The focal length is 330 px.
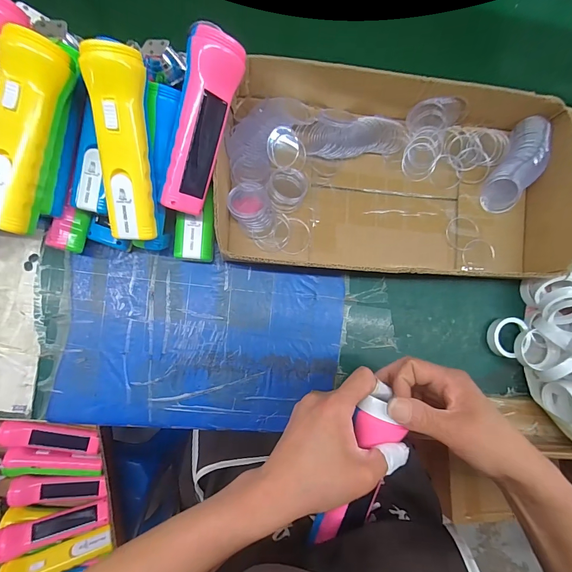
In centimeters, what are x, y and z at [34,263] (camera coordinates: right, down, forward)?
(-28.2, -2.3, 38.9)

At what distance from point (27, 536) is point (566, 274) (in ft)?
2.857

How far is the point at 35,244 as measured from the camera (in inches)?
15.32

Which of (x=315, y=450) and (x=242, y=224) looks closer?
(x=315, y=450)

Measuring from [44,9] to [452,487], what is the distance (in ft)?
4.645

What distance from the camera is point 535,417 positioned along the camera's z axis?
41.5 centimetres

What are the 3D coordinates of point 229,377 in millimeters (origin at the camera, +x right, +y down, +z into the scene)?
(-67, 111, 393)

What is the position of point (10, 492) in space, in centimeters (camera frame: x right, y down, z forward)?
(-46.8, 35.4, 56.1)

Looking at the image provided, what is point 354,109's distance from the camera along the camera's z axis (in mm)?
437

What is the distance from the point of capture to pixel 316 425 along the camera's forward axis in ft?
0.844

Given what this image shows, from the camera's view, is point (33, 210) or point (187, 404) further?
point (187, 404)

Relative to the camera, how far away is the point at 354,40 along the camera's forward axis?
1145mm

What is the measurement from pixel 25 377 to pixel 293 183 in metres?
0.372

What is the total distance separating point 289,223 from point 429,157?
0.674 ft

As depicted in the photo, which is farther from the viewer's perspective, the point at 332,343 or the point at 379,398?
the point at 332,343

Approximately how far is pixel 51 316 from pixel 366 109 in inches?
17.77

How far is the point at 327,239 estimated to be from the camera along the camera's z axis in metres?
0.422

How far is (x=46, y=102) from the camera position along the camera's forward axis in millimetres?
295

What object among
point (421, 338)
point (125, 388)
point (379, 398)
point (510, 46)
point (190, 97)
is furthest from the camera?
point (510, 46)

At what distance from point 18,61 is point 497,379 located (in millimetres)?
599

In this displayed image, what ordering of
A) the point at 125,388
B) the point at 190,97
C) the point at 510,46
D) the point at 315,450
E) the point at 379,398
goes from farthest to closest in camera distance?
the point at 510,46 → the point at 125,388 → the point at 190,97 → the point at 379,398 → the point at 315,450

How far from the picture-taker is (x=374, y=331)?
1.380 feet

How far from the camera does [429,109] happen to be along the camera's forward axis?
426 millimetres
